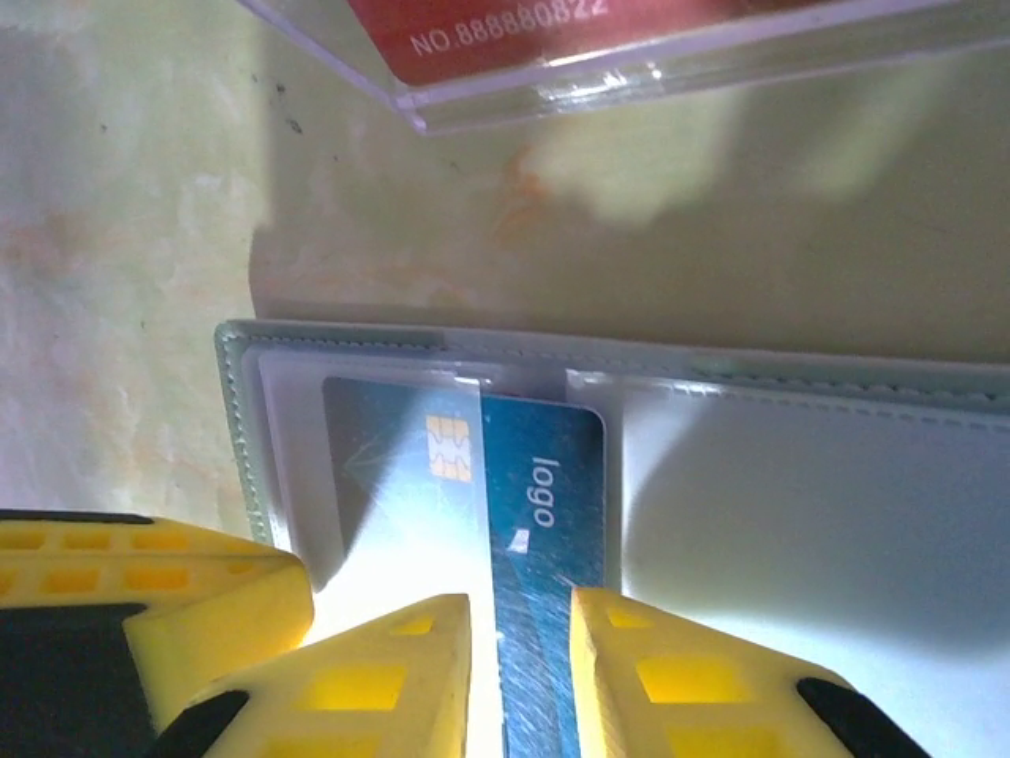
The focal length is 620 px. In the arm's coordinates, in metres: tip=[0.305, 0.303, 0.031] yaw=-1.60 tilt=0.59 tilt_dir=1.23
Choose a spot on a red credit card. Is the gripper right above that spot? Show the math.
Red credit card: pixel (433, 40)
Going straight down, the gripper lands at: (552, 588)
Error right in the picture ≈ -0.011 m
Error up in the picture ≈ 0.081 m
Picture right, in the arm's axes = (cos(yaw), sin(yaw)) = (cos(-1.60), sin(-1.60)) = (-0.029, -1.000)
Picture up, in the arm's axes = (-sin(yaw), cos(yaw)) = (1.000, -0.029)
Move = error right · picture right + error up · picture up = -0.011 · (-0.029, -1.000) + 0.081 · (1.000, -0.029) = (0.081, 0.009) m
Goal = tip + move = (0.305, 0.303) + (0.081, 0.009) = (0.386, 0.312) m
Distance to move = √(0.081² + 0.009²) = 0.081 m
Lined up (within 0.02 m)? 0.081 ≥ 0.02, so no
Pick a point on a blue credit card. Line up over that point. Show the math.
Blue credit card: pixel (461, 450)
Going straight down, the gripper lands at: (552, 588)
Error right in the picture ≈ -0.016 m
Error up in the picture ≈ 0.022 m
Picture right, in the arm's axes = (cos(yaw), sin(yaw)) = (cos(-1.60), sin(-1.60)) = (-0.029, -1.000)
Picture up, in the arm's axes = (-sin(yaw), cos(yaw)) = (1.000, -0.029)
Move = error right · picture right + error up · picture up = -0.016 · (-0.029, -1.000) + 0.022 · (1.000, -0.029) = (0.022, 0.015) m
Goal = tip + move = (0.305, 0.303) + (0.022, 0.015) = (0.327, 0.318) m
Distance to move = √(0.022² + 0.015²) = 0.027 m
Lined up to begin with (within 0.02 m)? 0.027 ≥ 0.02, so no
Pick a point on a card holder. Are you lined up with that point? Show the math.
Card holder: pixel (808, 504)
Going straight down, the gripper lands at: (552, 588)
Error right in the picture ≈ 0.035 m
Error up in the picture ≈ 0.021 m
Picture right, in the arm's axes = (cos(yaw), sin(yaw)) = (cos(-1.60), sin(-1.60)) = (-0.029, -1.000)
Picture up, in the arm's axes = (-sin(yaw), cos(yaw)) = (1.000, -0.029)
Move = error right · picture right + error up · picture up = 0.035 · (-0.029, -1.000) + 0.021 · (1.000, -0.029) = (0.020, -0.036) m
Goal = tip + move = (0.305, 0.303) + (0.020, -0.036) = (0.325, 0.267) m
Distance to move = √(0.020² + (-0.036)²) = 0.041 m
Lined up (within 0.02 m)? 0.041 ≥ 0.02, so no
